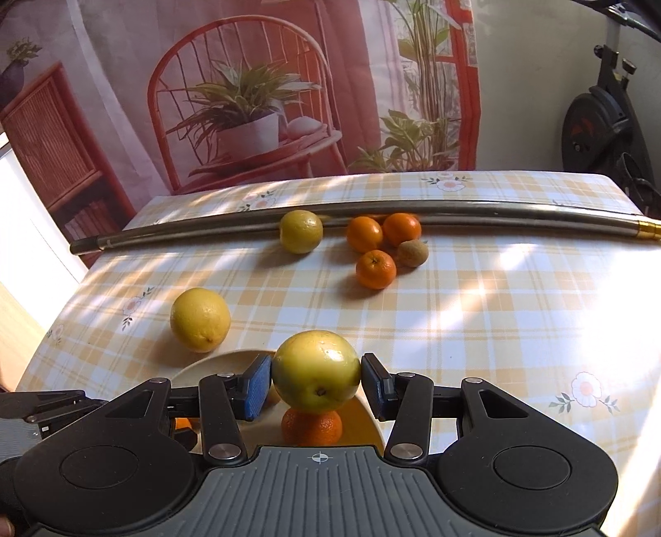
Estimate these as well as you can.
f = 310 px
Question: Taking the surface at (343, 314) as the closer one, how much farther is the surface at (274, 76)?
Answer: 0.281 m.

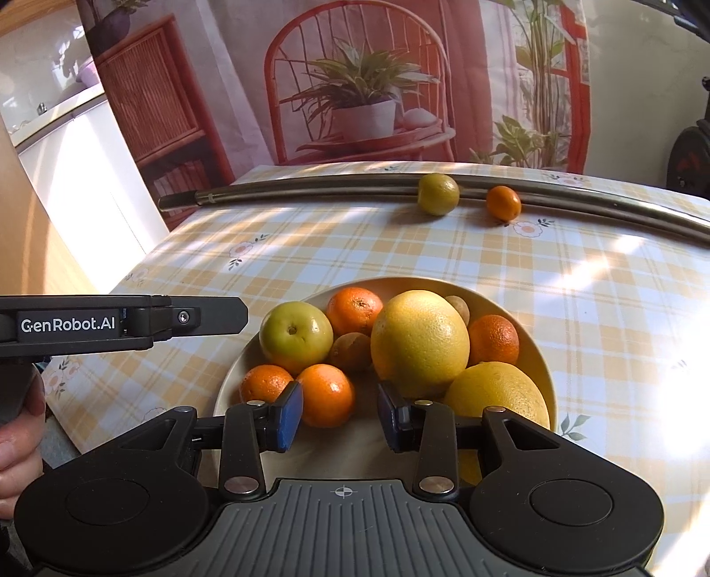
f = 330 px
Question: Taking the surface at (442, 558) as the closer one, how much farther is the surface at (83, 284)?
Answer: 0.886 m.

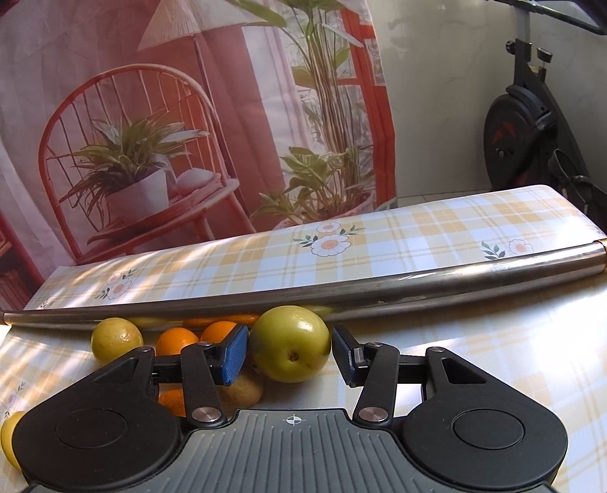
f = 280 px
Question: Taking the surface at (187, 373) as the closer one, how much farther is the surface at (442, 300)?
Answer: 0.092 m.

